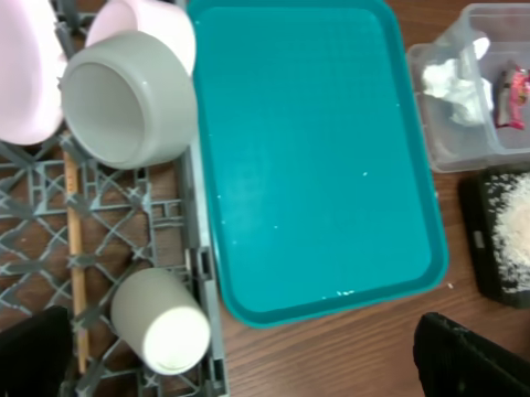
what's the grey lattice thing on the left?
It's a dish rack.
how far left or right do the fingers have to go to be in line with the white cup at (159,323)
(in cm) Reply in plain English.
To be in line with the white cup at (159,323), the fingertips should slide 6.6 centimetres left.
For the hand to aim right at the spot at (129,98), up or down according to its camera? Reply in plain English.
To point right at the spot at (129,98), the image-frame shift for the gripper is up.
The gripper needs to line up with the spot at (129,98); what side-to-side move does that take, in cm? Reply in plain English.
The lateral shift required before the jaws line up with the spot at (129,98) is 8.6 centimetres left.
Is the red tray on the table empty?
The tray is empty, but it's teal rather than red.
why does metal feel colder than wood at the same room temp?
Metal conducts heat away from your skin faster than wood does.
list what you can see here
A dish rack with cups and a pink dish, a teal tray, a clear plastic container with small items in it, and a black container with something white in it, all on a wooden surface.
